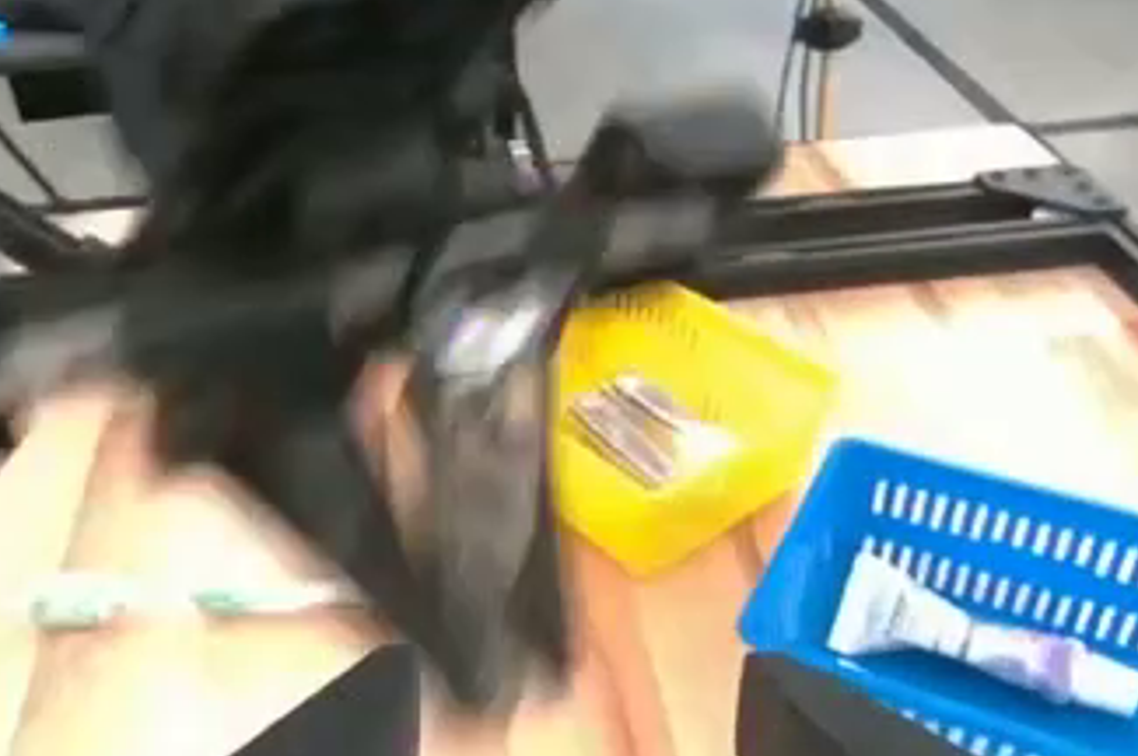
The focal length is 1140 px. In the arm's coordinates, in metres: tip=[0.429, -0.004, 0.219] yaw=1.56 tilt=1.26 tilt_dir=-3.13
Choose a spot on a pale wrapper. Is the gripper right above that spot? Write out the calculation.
Pale wrapper: at (642, 432)
Going straight down, the gripper lands: below the picture
Gap right in the picture ≈ 0.036 m
Gap up in the picture ≈ 0.328 m
Picture right, in the arm's axes = (cos(yaw), sin(yaw)) = (cos(1.56), sin(1.56)) = (0.011, 1.000)
Picture up, in the arm's axes = (-sin(yaw), cos(yaw)) = (-1.000, 0.011)
Move = gap right × picture right + gap up × picture up = 0.036 × (0.011, 1.000) + 0.328 × (-1.000, 0.011) = (-0.328, 0.040) m
New position = tip + move = (0.429, -0.004) + (-0.328, 0.040) = (0.101, 0.036) m
Length of the move = √((-0.328)² + 0.040²) = 0.330 m
Lined up (within 0.02 m)? 0.330 ≥ 0.02, so no
